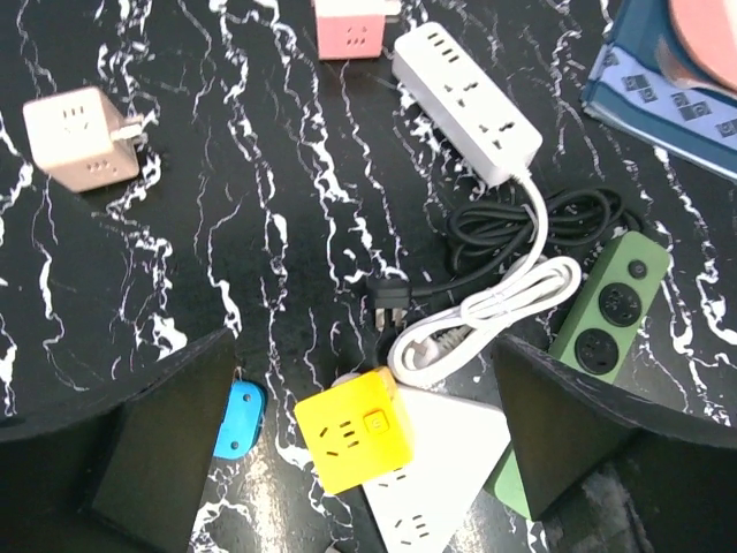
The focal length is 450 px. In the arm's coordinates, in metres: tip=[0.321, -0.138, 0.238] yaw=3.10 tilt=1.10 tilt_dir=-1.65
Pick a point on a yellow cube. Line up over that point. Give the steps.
Yellow cube: pixel (354, 425)
Where the gripper would land: (348, 367)
Offset right in the image ≈ 0.002 m
Offset up in the image ≈ -0.039 m
Image right, in the arm's axes = (cos(yaw), sin(yaw)) = (cos(3.10), sin(3.10)) = (-0.999, 0.042)
Image up, in the arm's axes = (-sin(yaw), cos(yaw)) = (-0.042, -0.999)
Move = offset right · image right + offset up · image up = 0.002 · (-0.999, 0.042) + (-0.039) · (-0.042, -0.999) = (0.000, 0.039) m
New position = tip + move = (0.321, -0.138) + (0.000, 0.039) = (0.321, -0.099) m
Length of the move = √(0.000² + 0.039²) = 0.039 m
Lined up before the move (within 0.02 m)? 0.039 ≥ 0.02, so no
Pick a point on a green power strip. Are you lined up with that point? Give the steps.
Green power strip: pixel (597, 334)
Where the gripper would land: (348, 367)
Offset right in the image ≈ 0.197 m
Offset up in the image ≈ 0.026 m
Image right, in the arm's axes = (cos(yaw), sin(yaw)) = (cos(3.10), sin(3.10)) = (-0.999, 0.042)
Image up, in the arm's axes = (-sin(yaw), cos(yaw)) = (-0.042, -0.999)
Move = offset right · image right + offset up · image up = 0.197 · (-0.999, 0.042) + 0.026 · (-0.042, -0.999) = (-0.198, -0.018) m
New position = tip + move = (0.321, -0.138) + (-0.198, -0.018) = (0.123, -0.156) m
Length of the move = √((-0.198)² + (-0.018)²) = 0.199 m
Lined up (within 0.02 m)? 0.199 ≥ 0.02, so no
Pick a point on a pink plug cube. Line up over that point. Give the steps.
Pink plug cube: pixel (349, 23)
Where the gripper would land: (348, 367)
Offset right in the image ≈ -0.006 m
Offset up in the image ≈ 0.290 m
Image right, in the arm's axes = (cos(yaw), sin(yaw)) = (cos(3.10), sin(3.10)) = (-0.999, 0.042)
Image up, in the arm's axes = (-sin(yaw), cos(yaw)) = (-0.042, -0.999)
Move = offset right · image right + offset up · image up = -0.006 · (-0.999, 0.042) + 0.290 · (-0.042, -0.999) = (-0.006, -0.290) m
New position = tip + move = (0.321, -0.138) + (-0.006, -0.290) = (0.315, -0.428) m
Length of the move = √((-0.006)² + (-0.290)²) = 0.290 m
Lined up before the move (within 0.02 m)? 0.290 ≥ 0.02, so no
